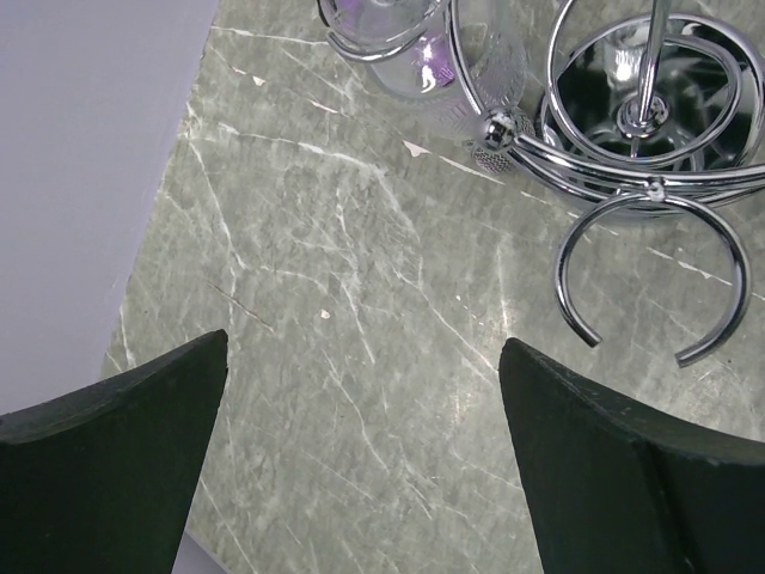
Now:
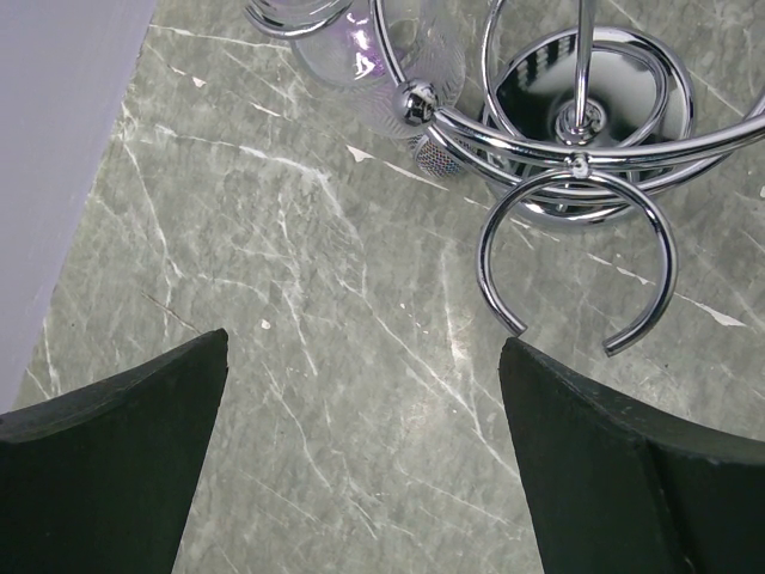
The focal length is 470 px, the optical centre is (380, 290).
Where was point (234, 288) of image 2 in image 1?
[295, 280]
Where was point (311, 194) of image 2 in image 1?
[368, 189]
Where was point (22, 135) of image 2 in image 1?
[101, 138]
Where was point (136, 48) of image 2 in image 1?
[200, 49]
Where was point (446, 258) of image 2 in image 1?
[502, 252]
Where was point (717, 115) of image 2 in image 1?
out of view
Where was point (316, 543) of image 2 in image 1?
[373, 520]
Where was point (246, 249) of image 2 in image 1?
[306, 242]
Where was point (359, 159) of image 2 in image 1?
[415, 154]
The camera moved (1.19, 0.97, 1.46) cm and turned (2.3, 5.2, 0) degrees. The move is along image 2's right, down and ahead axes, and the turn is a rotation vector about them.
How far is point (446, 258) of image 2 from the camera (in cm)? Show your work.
In image 1: (502, 252)
Lens distortion: small
Without the rotation = (502, 252) rotated by (-2.3, -5.2, 0) degrees = (457, 271)
Parallax in y = 271 - 258 = 13 px
Pixels from centre = 271 - 290 = -19 px
Depth = (focal length × move down - pixels from centre × move ahead) / parallax = (470 × 0.97 - (-19) × 1.46) / 13 = (455.9 - (-27.74)) / 13 = 483.64 / 13 = 37.2 cm
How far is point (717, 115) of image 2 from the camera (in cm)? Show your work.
In image 1: out of view, so can't triangulate
Depth ≈ 31.6 cm
